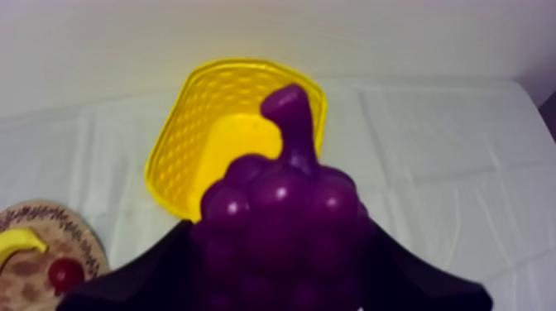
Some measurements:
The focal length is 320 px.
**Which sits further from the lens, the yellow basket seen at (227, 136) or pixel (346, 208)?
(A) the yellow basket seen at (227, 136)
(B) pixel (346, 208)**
(A) the yellow basket seen at (227, 136)

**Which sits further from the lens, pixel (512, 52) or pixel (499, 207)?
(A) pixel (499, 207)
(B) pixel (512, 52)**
(B) pixel (512, 52)

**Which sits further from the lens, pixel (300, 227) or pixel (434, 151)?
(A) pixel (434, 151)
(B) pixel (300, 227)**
(A) pixel (434, 151)

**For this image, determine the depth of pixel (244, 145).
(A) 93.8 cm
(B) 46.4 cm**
(B) 46.4 cm

